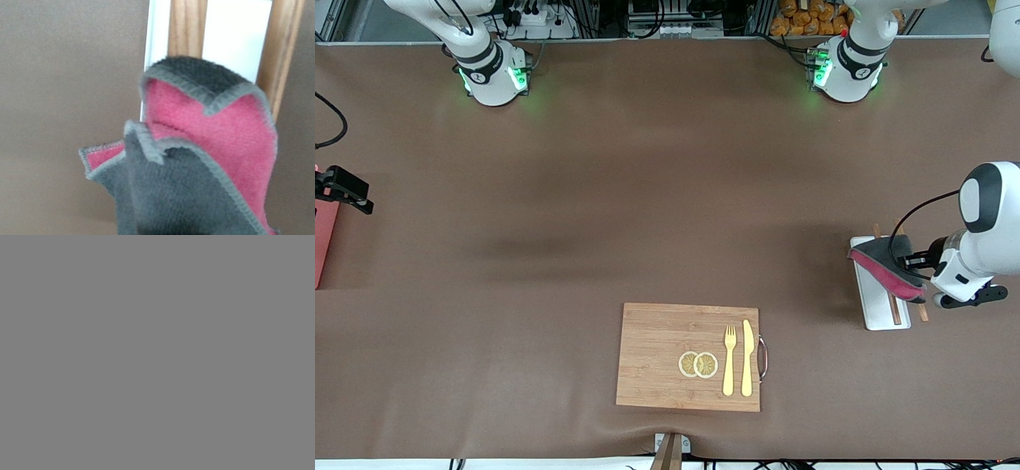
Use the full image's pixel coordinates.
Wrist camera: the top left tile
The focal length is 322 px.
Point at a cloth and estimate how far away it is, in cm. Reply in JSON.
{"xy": [192, 191], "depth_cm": 14.0}
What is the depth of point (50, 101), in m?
0.28
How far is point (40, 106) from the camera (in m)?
0.28
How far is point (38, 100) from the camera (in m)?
0.28
